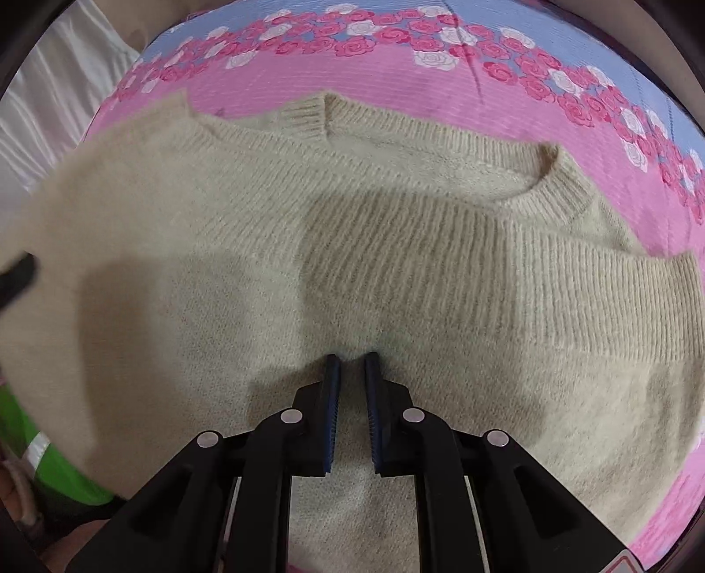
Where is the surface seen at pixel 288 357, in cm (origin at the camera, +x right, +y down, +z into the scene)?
(-3.1, 2.9, 12.0)

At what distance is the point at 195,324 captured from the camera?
0.129m

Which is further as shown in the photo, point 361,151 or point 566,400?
point 361,151

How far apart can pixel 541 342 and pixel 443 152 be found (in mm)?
115

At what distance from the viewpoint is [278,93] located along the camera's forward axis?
0.160 meters

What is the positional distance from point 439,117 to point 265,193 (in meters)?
0.116

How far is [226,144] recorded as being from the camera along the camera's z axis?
0.153m

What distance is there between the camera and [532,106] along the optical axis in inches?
4.93

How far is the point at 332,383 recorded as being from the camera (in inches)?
3.78

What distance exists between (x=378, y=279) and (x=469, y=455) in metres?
0.082

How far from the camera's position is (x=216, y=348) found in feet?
0.412

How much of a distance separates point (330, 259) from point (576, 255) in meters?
0.133

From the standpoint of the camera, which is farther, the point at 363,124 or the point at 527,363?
the point at 363,124

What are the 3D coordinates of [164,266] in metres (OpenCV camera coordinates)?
(-0.119, -0.018, 0.138)

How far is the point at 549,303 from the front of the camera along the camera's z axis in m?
0.108

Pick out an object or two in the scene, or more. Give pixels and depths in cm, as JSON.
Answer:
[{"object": "small beige knitted sweater", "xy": [441, 273], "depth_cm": 11.9}, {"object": "pink rose-patterned bedspread", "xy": [397, 75], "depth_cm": 14.4}]

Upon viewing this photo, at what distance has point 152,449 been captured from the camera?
0.118 meters
